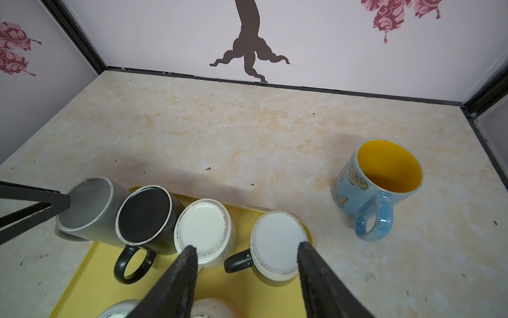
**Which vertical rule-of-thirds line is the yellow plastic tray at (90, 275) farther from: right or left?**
right

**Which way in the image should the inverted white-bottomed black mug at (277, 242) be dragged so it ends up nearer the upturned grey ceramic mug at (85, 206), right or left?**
left

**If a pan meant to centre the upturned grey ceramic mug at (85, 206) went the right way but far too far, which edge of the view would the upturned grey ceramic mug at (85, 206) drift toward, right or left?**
right

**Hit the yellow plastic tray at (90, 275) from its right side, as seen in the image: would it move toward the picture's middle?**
no

